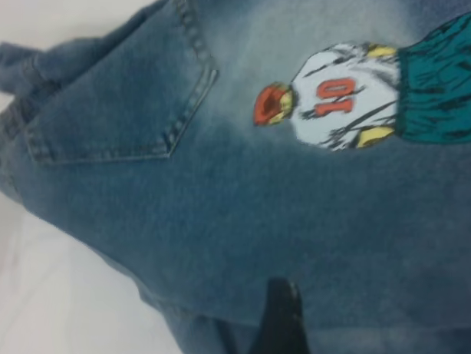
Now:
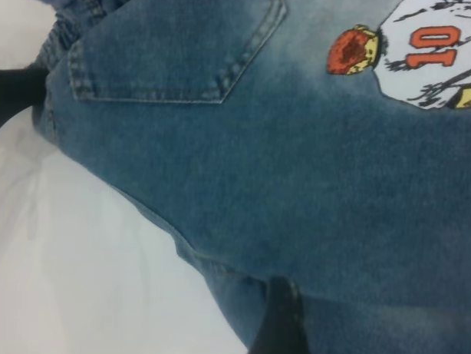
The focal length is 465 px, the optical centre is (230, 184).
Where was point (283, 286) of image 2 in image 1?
on the gripper
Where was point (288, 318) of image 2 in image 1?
on the gripper
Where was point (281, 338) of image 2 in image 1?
on the gripper
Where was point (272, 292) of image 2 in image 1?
on the gripper
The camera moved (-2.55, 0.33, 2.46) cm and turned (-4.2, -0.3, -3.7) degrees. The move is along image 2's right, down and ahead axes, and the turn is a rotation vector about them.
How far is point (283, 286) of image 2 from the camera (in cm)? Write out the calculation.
Same point in image 1: it moves with the camera, so can't triangulate
Depth ~ 11.7 cm
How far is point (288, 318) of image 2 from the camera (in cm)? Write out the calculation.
Same point in image 1: it moves with the camera, so can't triangulate
Depth ~ 10.1 cm
